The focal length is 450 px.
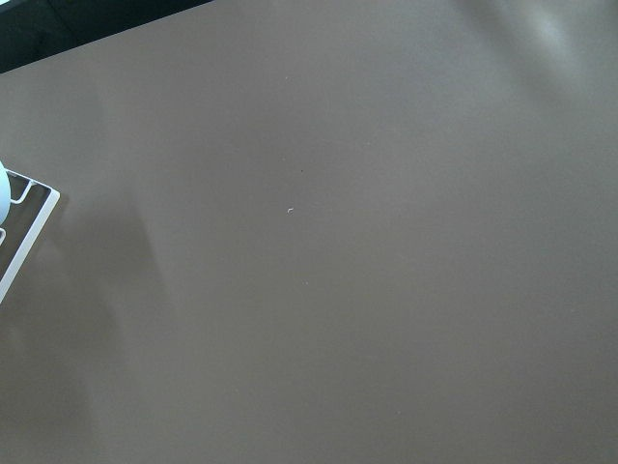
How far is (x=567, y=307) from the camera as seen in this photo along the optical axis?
1.402 ft

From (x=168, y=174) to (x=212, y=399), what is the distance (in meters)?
0.228

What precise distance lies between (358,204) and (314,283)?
0.093 meters

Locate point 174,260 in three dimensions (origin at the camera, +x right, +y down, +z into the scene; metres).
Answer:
(-0.134, 0.026, 0.444)

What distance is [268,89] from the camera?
49.0cm

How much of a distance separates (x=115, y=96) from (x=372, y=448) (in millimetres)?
443

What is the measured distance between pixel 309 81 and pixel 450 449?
39.1cm

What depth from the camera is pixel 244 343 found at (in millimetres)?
423

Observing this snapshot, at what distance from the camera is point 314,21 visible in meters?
0.512

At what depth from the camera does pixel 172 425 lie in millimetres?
406

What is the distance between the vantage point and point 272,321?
0.428 meters

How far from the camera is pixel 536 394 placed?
40.8 centimetres

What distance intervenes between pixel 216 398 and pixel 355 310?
0.497ft

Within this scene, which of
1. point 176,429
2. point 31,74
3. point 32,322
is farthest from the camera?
point 31,74

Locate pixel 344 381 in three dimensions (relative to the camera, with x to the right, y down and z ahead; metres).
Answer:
(0.032, 0.135, 0.413)

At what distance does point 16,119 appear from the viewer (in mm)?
485

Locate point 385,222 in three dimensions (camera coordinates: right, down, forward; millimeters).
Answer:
(77, -12, 451)

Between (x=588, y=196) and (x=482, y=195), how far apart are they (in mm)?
108

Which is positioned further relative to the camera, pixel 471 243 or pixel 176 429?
pixel 471 243

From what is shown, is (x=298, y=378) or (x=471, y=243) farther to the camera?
(x=471, y=243)

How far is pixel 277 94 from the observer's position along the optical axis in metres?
0.489

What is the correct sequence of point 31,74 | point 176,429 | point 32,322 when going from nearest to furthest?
point 176,429, point 32,322, point 31,74

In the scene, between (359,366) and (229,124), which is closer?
(359,366)
